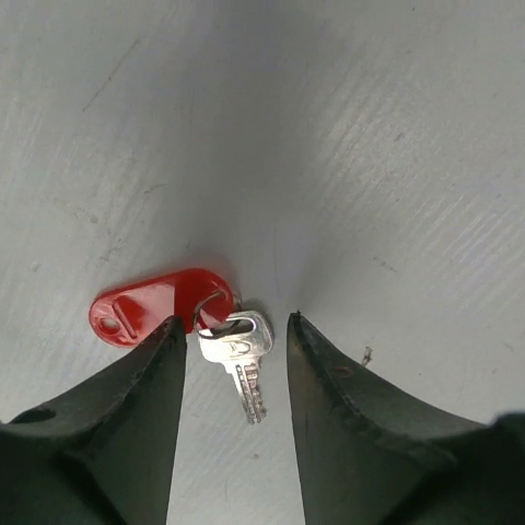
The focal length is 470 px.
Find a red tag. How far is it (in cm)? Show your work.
Pixel: (130, 308)
Opposite edges: (92, 325), (230, 290)
Size in pixels = sqrt((230 - 92)**2 + (325 - 290)**2) = 142 px
Physical size ~ 4.8 cm
Depth = focal length * physical size / size in pixels = 470 * 4.8 / 142 = 15.9 cm
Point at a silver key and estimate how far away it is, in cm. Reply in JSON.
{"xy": [230, 349], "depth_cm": 15.7}
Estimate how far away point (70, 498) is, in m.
0.054
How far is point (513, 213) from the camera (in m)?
0.135
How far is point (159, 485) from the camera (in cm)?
9.7
